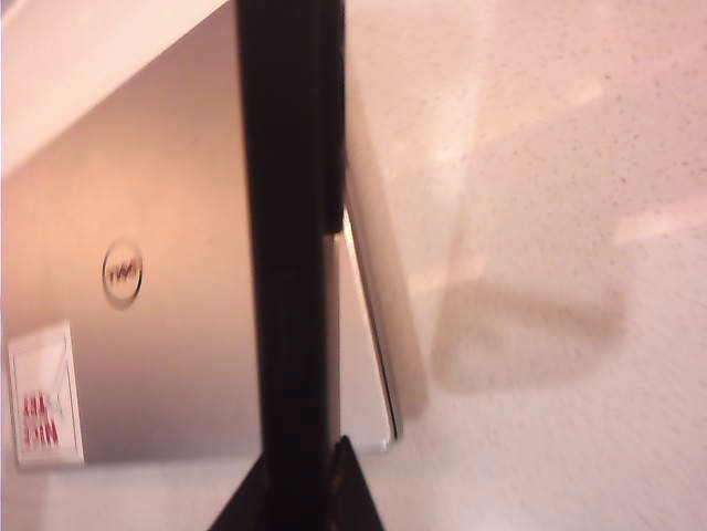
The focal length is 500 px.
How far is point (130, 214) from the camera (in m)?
0.295
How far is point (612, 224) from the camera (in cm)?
17.5
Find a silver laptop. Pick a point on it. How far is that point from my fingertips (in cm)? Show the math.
Where the fingertips would meet: at (312, 459), depth ≈ 9.6 cm
Silver laptop: at (128, 334), depth ≈ 29.3 cm
Forward = object depth - fingertip depth = 29.3 - 9.6 = 19.7 cm
Right of the fingertips ≈ -12.5 cm
Down from the fingertips ≈ 0.4 cm
Distance = √(forward² + right² + down²) = √(19.7² + (-12.5)² + 0.4²) = 23.3 cm
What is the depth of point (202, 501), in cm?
28.7
